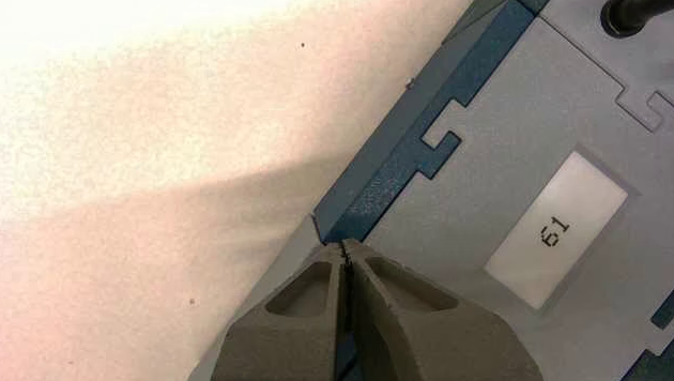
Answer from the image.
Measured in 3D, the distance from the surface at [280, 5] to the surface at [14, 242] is 18 cm.
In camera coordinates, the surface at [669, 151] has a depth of 16 cm.
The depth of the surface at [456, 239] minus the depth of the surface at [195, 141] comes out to -7 cm.
